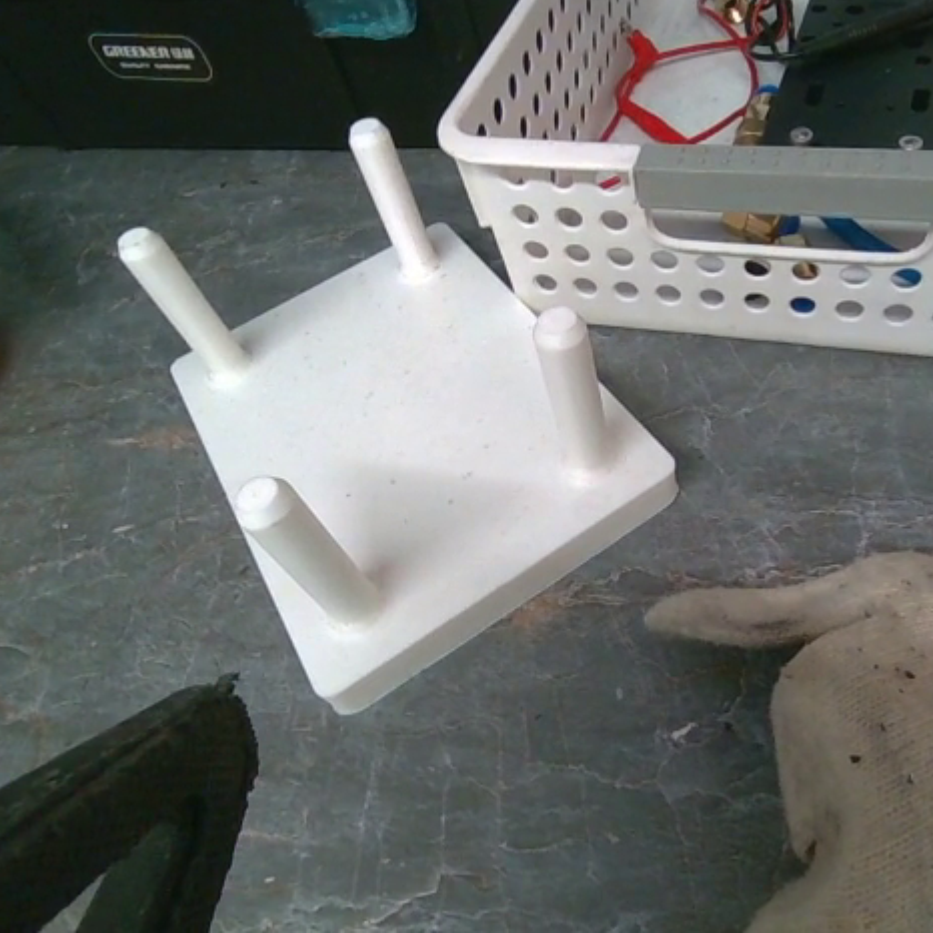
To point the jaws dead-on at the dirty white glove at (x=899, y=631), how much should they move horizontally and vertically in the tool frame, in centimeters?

7.0 centimetres to the right / 4.3 centimetres down

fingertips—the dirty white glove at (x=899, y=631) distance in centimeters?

10.7 centimetres

